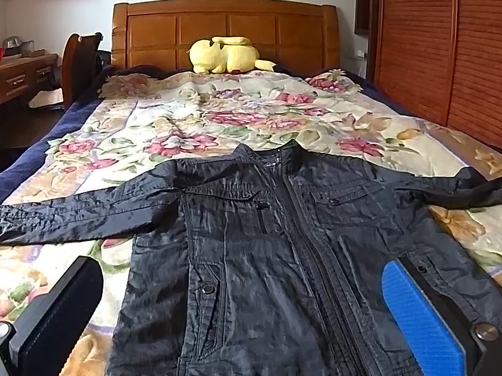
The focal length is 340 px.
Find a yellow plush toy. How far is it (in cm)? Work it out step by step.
Location: (220, 54)
Opposite edges: (189, 56), (258, 53)
Span in pixels = sqrt((258 - 189)^2 + (56 - 53)^2) = 69 px
Actual span ≈ 37.8 cm
Depth = focal length * actual span / span in pixels = 340 * 37.8 / 69 = 186.3 cm
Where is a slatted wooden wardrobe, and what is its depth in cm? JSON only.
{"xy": [497, 39], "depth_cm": 83.6}
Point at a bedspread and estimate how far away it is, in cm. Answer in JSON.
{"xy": [145, 120], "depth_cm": 116.1}
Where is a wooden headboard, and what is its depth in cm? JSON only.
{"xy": [292, 34], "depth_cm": 198.3}
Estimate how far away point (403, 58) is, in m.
1.489
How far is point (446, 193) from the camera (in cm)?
59.1
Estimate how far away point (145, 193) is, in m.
0.598
